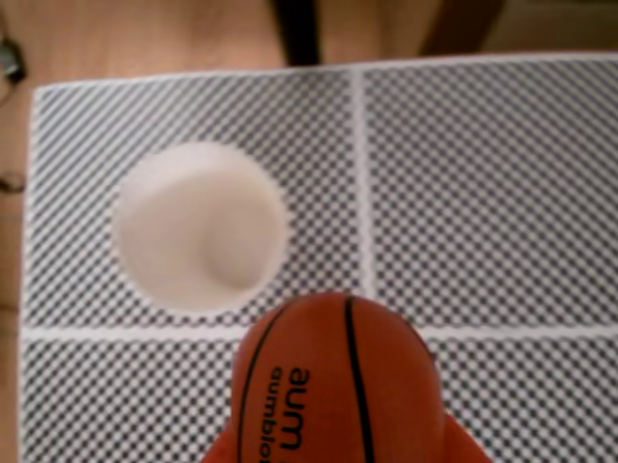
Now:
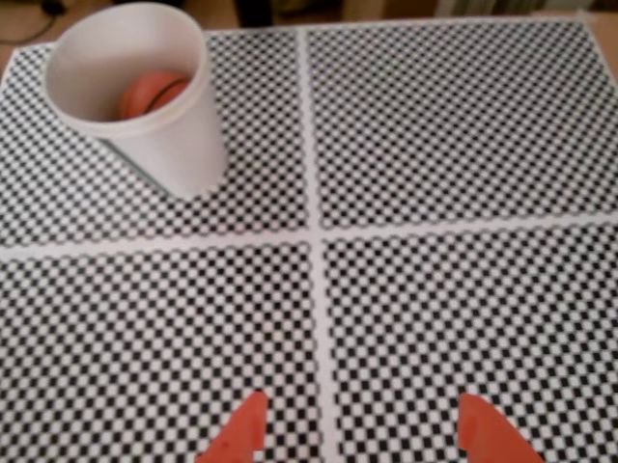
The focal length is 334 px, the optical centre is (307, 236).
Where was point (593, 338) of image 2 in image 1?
[609, 436]
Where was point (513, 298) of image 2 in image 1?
[548, 402]
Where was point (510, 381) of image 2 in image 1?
out of view
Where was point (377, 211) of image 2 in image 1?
[436, 309]
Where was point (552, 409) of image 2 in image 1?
out of view
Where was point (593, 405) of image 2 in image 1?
out of view
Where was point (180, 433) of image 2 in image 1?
out of view
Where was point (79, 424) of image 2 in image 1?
out of view
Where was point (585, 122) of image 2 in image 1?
out of view
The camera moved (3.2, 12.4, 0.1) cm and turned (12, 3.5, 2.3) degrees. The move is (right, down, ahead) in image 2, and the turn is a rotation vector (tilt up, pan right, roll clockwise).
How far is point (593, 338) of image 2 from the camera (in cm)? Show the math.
Same point in image 1: (609, 436)
Lens distortion: too large to triangulate
Depth ~ 22.1 cm
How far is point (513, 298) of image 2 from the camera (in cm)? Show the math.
Same point in image 1: (548, 402)
Lens distortion: small
Without the rotation = (548, 402) rotated by (-12, -3.5, -2.3) degrees = (556, 479)
Parallax in y = 479 - 298 = 181 px
Pixels from centre = 479 - 236 = 243 px
Depth = (focal length * move down - pixels from centre * move ahead) / parallax = (334 * 12.4 - 243 * 0.1) / 181 = (4141.6 - 24.3) / 181 = 4117.3 / 181 = 22.7 cm
